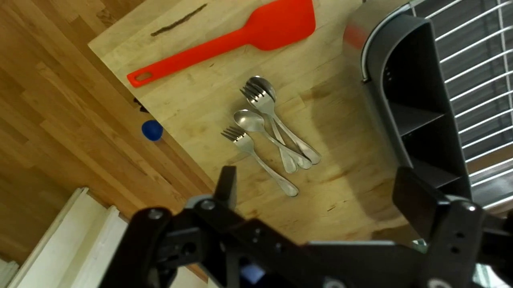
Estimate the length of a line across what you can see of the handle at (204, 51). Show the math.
Actual span ≈ 17.1 cm
Endpoints: (129, 81), (246, 35)
Span in the image = sqrt((246 - 129)^2 + (81 - 35)^2) = 126 px
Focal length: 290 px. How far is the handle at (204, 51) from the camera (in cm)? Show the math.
Distance from the camera = focal length * actual span / span in the image = 290 * 17.1 / 126 = 39.4 cm
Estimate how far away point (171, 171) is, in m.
1.63
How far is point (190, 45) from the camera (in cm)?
38.6
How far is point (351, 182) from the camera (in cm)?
53.1
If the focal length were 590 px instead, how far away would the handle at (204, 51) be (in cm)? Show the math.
Distance from the camera = focal length * actual span / span in the image = 590 * 17.1 / 126 = 80.1 cm
